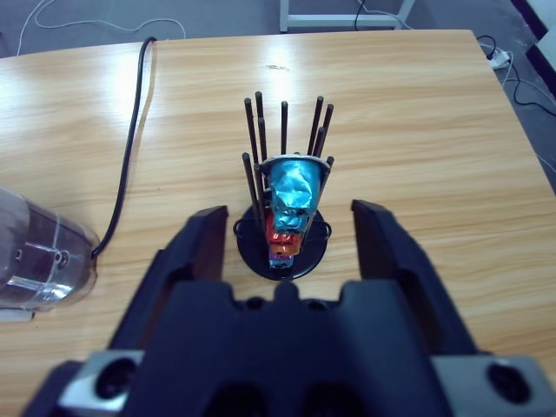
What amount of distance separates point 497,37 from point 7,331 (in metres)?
2.559

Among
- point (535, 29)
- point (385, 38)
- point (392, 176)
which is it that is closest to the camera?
point (392, 176)

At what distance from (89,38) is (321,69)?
1.778m

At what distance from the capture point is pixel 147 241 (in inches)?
12.26

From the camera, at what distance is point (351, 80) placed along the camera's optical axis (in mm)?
414

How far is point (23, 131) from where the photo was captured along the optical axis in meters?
0.356

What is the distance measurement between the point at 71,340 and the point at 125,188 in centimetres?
18.3

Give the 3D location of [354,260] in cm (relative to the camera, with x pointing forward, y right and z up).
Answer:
(31.6, 8.4, -4.8)

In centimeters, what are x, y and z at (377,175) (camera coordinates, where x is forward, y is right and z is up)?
(35.9, 12.8, 6.4)

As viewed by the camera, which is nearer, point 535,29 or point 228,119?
point 228,119

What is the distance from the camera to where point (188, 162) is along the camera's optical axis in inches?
13.78

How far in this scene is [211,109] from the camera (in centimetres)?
38.2

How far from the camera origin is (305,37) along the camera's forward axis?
17.37 inches

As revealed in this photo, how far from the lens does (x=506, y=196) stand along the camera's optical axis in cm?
35.6

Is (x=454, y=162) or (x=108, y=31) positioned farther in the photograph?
(x=108, y=31)

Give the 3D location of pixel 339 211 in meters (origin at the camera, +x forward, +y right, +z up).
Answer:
(0.337, 0.071, 0.012)

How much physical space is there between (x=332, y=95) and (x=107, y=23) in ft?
6.134

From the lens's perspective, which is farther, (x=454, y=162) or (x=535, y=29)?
(x=535, y=29)

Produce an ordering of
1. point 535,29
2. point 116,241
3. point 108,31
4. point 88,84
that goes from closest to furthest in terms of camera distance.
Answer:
1. point 116,241
2. point 88,84
3. point 108,31
4. point 535,29

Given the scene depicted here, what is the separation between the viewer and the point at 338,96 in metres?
0.402

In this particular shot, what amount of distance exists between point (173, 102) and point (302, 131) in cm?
19.7

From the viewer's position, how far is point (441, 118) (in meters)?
0.396

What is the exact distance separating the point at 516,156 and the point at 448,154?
0.107m
